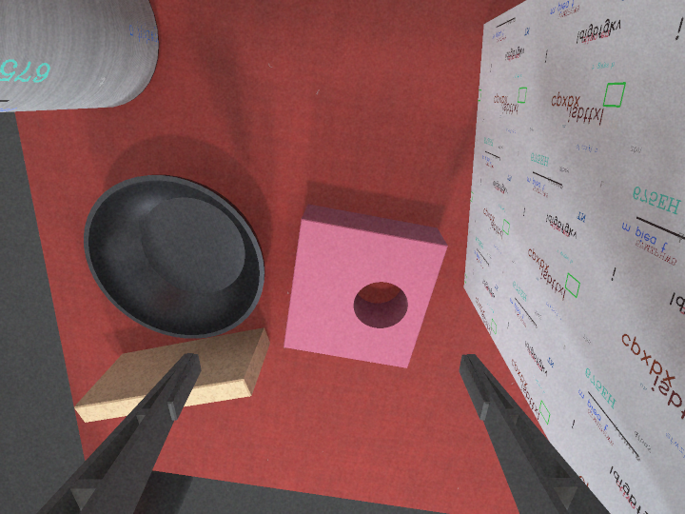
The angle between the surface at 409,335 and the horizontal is 0°.
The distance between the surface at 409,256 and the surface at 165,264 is 16 centimeters.
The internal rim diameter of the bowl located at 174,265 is 10 centimeters.
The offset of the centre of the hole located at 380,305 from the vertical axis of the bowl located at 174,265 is 12 centimeters.
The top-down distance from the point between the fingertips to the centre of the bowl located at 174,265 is 9 centimeters.
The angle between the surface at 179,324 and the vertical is 22°.
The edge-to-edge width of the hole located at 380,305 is 3 centimeters.
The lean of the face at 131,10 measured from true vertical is 0°.
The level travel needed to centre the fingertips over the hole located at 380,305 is 3 centimeters.
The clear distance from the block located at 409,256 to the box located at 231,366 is 2 centimeters.
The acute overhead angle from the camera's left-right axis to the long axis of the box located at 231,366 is 14°.
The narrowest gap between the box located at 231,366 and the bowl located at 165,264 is 2 centimeters.
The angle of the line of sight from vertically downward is 24°.
